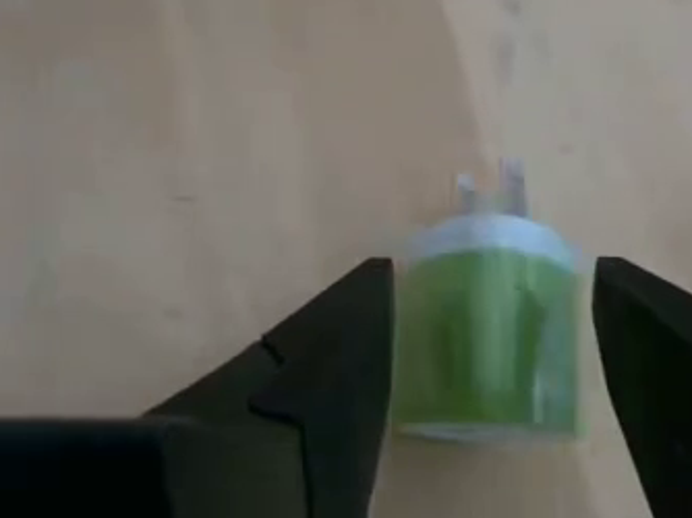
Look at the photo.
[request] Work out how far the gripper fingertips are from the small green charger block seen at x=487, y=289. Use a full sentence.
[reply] From the end effector fingertips to the small green charger block seen at x=487, y=289 it is 0.1 cm.
